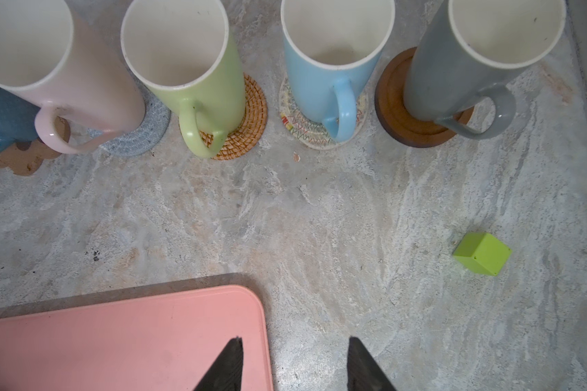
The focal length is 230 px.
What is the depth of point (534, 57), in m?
0.17
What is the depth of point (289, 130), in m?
0.27
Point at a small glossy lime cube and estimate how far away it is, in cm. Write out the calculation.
Position in the image: (483, 254)
Edges: (470, 270), (493, 236)
Apparent span = √((493 - 470)² + (270 - 236)²) = 41 px
Physical span ≈ 4.0 cm
Distance from the camera = focal length · physical span / apparent span = 230 · 4.0 / 41 = 22.4 cm
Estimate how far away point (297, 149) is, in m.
0.28
